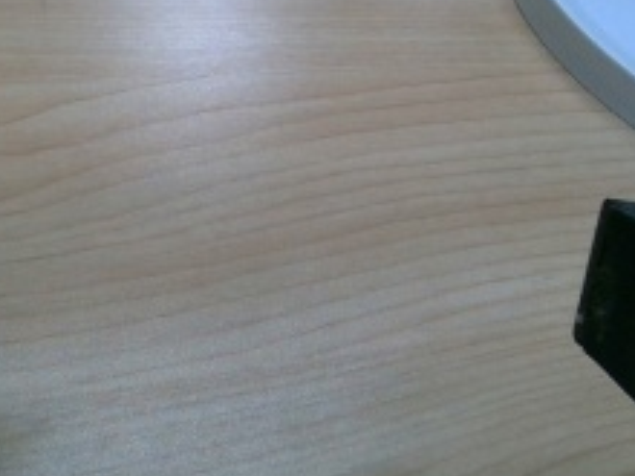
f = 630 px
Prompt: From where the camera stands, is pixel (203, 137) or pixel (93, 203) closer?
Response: Pixel (93, 203) is closer to the camera.

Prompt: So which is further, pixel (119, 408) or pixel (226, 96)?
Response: I'd go with pixel (226, 96).

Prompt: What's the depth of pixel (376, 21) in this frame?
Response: Looks like 205 millimeters.

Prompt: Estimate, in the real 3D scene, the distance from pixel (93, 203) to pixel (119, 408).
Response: 48 millimeters

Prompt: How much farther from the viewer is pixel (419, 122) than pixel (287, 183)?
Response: 27 millimeters.

